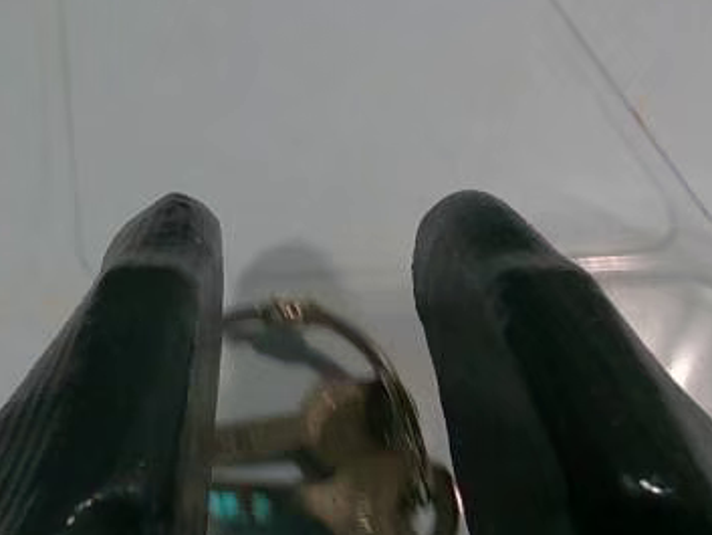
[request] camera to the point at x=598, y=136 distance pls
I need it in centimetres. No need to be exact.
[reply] About 16 cm from the camera.
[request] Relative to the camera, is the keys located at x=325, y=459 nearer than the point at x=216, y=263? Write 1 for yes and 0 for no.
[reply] 0
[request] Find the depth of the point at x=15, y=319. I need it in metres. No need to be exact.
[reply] 0.13 m or so.
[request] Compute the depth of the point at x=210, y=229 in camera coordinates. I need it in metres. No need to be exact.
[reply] I'd say 0.09 m.
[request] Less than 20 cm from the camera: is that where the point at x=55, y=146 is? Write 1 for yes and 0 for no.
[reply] 1
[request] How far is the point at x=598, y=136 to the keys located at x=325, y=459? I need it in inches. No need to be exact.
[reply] roughly 3 in
